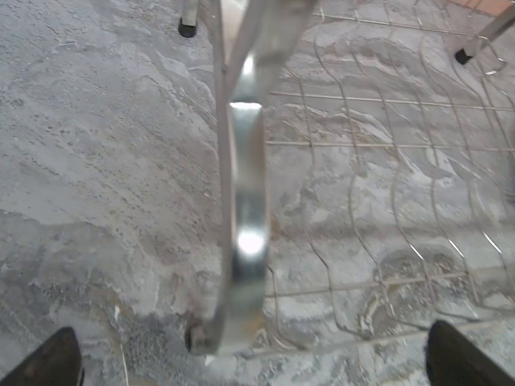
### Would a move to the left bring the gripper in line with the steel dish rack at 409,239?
No.

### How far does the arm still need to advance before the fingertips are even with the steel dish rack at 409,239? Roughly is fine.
159 millimetres.

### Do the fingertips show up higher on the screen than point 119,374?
Yes.

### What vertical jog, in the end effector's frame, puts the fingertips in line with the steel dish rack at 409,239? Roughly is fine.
Down 105 millimetres.

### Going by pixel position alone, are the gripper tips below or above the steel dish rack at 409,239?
Below.

